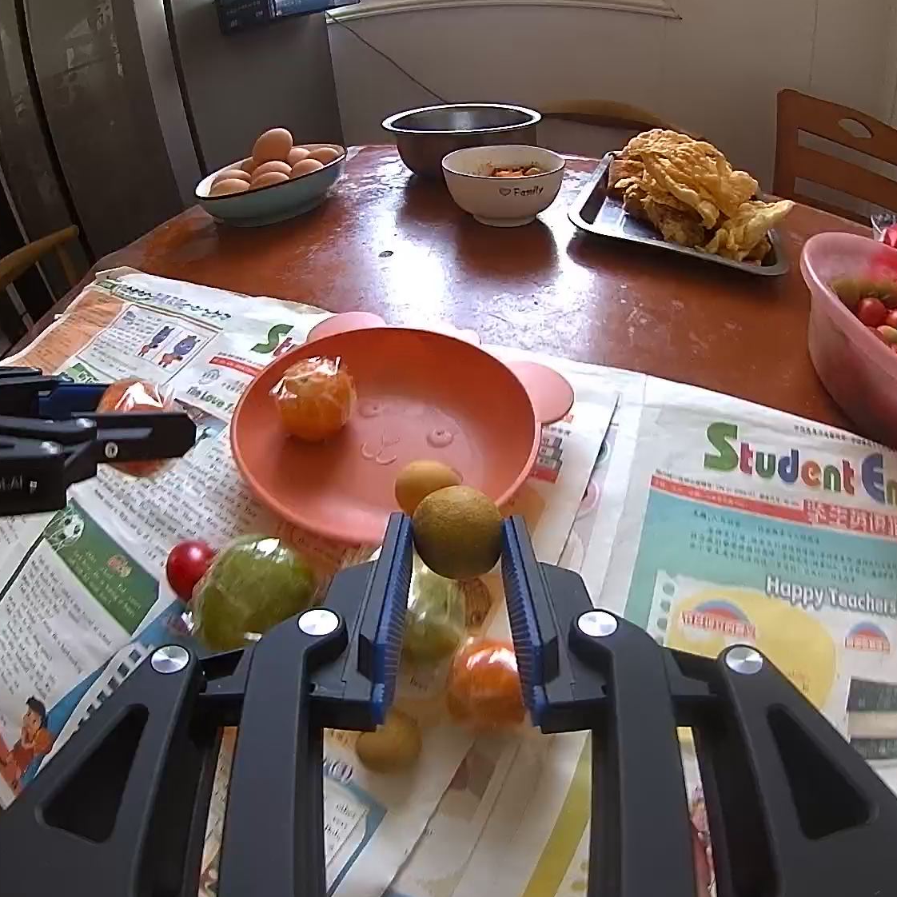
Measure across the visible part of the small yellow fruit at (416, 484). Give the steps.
Physical size ≈ 2.6 cm
Opposite edges: (395, 498), (447, 465)
Apparent size = √((447 - 395)² + (498 - 465)²) = 62 px
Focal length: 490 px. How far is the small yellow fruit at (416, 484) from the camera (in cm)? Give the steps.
Distance from the camera = focal length · physical size / apparent size = 490 · 2.6 / 62 = 20.5 cm
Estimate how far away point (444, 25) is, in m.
0.965
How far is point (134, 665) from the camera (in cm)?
16.6
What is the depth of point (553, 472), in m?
0.232
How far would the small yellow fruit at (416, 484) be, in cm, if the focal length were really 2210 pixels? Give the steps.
Distance from the camera = focal length · physical size / apparent size = 2210 · 2.6 / 62 = 92.7 cm
